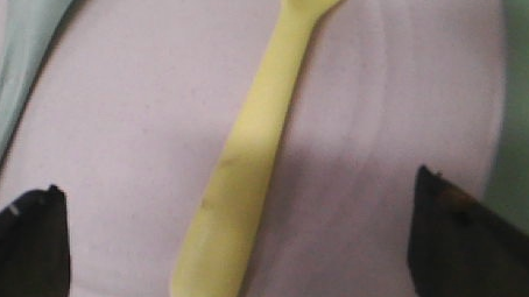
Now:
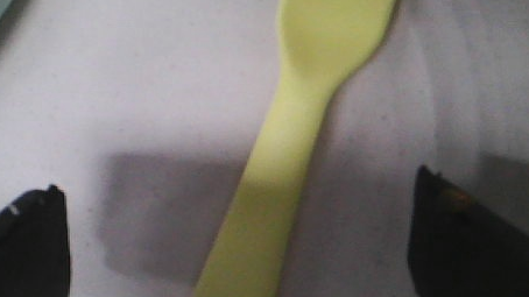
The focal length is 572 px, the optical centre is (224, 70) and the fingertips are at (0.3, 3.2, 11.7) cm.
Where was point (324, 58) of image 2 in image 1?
out of view
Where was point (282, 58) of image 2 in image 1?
out of view
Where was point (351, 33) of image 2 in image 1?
out of view
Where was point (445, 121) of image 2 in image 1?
[392, 45]
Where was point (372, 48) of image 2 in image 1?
out of view
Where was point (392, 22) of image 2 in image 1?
out of view
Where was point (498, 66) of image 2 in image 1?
[425, 7]
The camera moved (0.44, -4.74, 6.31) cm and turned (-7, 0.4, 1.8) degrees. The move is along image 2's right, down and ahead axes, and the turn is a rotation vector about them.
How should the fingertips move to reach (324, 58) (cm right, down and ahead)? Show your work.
Same point in image 1: out of view, so can't triangulate
Estimated depth ≈ 13.3 cm
Right of the camera = (x - centre x) × depth / focal length = (324 - 224) × 13.3 / 572 = 2.3 cm
Down from the camera = (y - centre y) × depth / focal length = (58 - 70) × 13.3 / 572 = -0.3 cm
From the fingertips = (right, down, depth) - fingertips = (2.3, -0.3, 13.3) - (0.3, 3.2, 11.7) = (2.0, -3.5, 1.6) cm
If I closed now, would that point be between the fingertips? no
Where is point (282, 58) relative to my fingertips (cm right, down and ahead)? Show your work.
Same point in image 1: out of view, so can't triangulate
Estimated depth ≈ 13.7 cm
Right of the camera = (x - centre x) × depth / focal length = (282 - 224) × 13.7 / 572 = 1.4 cm
Down from the camera = (y - centre y) × depth / focal length = (58 - 70) × 13.7 / 572 = -0.3 cm
From the fingertips = (right, down, depth) - fingertips = (1.4, -0.3, 13.7) - (0.3, 3.2, 11.7) = (1.1, -3.5, 2.0) cm
If I closed now, would that point be between the fingertips? no
